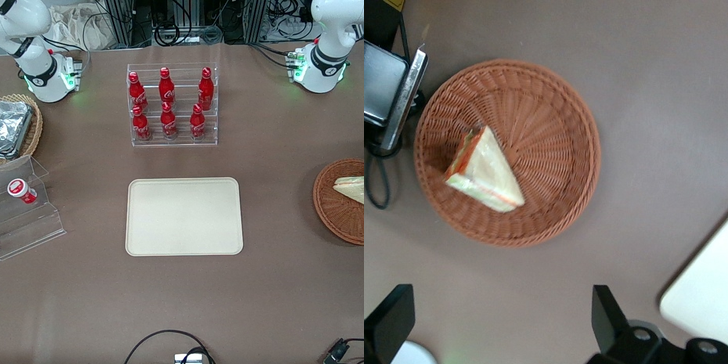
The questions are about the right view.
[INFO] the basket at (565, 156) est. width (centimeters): 29.0
